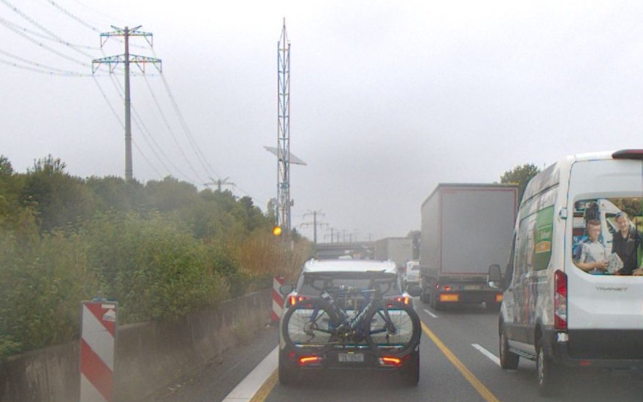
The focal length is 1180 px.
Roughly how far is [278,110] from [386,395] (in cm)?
4354

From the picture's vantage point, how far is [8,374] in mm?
8560

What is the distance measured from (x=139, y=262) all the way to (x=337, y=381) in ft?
9.77

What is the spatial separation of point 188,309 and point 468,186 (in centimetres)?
2265

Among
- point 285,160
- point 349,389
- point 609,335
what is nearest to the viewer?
point 609,335

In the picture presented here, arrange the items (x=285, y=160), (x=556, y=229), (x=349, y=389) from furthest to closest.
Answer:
(x=285, y=160) → (x=349, y=389) → (x=556, y=229)

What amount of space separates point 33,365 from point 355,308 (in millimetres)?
5731

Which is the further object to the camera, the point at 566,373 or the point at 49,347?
the point at 566,373

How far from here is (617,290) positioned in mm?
12667

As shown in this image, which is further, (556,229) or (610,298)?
(556,229)

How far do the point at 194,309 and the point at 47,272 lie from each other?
237 inches

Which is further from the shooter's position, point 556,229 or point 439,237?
point 439,237

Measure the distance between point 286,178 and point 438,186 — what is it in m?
20.5

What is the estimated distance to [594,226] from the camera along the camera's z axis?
41.8 ft

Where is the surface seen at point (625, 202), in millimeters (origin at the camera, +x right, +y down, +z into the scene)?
(3324, 18, 12771)

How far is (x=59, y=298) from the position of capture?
31.0 ft

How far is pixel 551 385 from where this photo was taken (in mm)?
13371

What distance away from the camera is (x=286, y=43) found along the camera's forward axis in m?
57.4

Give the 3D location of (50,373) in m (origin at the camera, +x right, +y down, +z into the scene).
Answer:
(-2.13, 1.30, 9.38)

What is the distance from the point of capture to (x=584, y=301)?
12708mm

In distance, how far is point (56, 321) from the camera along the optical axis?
31.7 feet

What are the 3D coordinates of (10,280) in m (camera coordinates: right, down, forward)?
(-2.43, 0.60, 9.37)

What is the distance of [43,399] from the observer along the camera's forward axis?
927 centimetres
